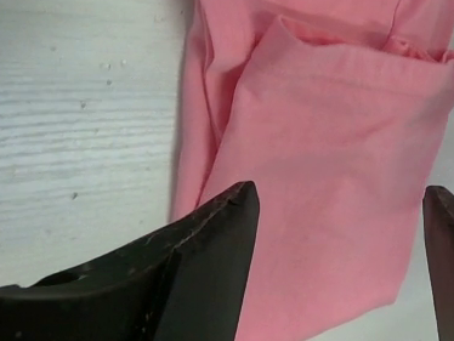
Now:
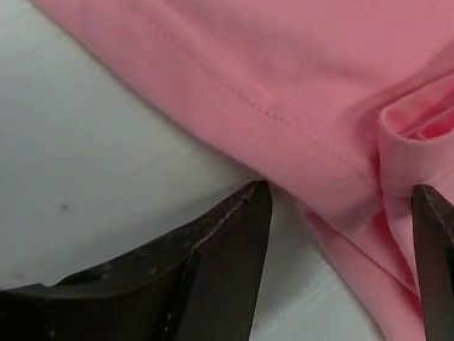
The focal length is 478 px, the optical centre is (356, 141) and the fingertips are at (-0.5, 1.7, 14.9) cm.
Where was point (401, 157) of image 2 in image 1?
[277, 43]
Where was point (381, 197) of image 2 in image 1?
[245, 64]
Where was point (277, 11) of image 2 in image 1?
out of view
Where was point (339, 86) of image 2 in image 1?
out of view
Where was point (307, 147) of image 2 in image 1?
out of view
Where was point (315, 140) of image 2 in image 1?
out of view
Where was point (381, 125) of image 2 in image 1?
[277, 20]
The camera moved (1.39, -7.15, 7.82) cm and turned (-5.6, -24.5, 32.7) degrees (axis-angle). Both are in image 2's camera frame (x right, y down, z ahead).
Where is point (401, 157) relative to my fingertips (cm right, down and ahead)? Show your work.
Match in image 1: (277, 43)
Lens distortion: small
With the camera's turn undone = (277, 43) rotated by (5.6, 24.5, -32.7) degrees = (419, -3)
Parallax in y = -3 - 157 = -160 px
Pixels from centre = -3 - 141 = -144 px
Depth = (focal length · move down - pixels from centre · move ahead) / parallax = (478 · (-7.15) - (-144) · 7.82) / (-160) = (-3417.7 - (-1126.08)) / (-160) = -2291.62 / (-160) = 14.3 cm
Right of the camera = (x - centre x) · depth / focal length = (401 - 356) · 14.3 / 478 = 1.3 cm
Down from the camera = (y - centre y) · depth / focal length = (157 - 141) · 14.3 / 478 = 0.5 cm
Offset = (right, down, depth) - fingertips = (1.3, 0.5, 14.3) - (-0.5, 1.7, 14.9) = (1.8, -1.2, -0.6) cm
Between the fingers? maybe
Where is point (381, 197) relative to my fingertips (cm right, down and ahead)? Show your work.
Match in image 1: (245, 64)
Lens distortion: small
With the camera's turn undone = (245, 64) rotated by (5.6, 24.5, -32.7) degrees = (404, 35)
Parallax in y = 35 - 197 = -162 px
Pixels from centre = 35 - 141 = -106 px
Depth = (focal length · move down - pixels from centre · move ahead) / parallax = (478 · (-7.15) - (-106) · 7.82) / (-162) = (-3417.7 - (-828.92)) / (-162) = -2588.78 / (-162) = 16.0 cm
Right of the camera = (x - centre x) · depth / focal length = (381 - 356) · 16.0 / 478 = 0.8 cm
Down from the camera = (y - centre y) · depth / focal length = (197 - 141) · 16.0 / 478 = 1.9 cm
Offset = (right, down, depth) - fingertips = (0.8, 1.9, 16.0) - (-0.5, 1.7, 14.9) = (1.3, 0.2, 1.1) cm
Between the fingers? maybe
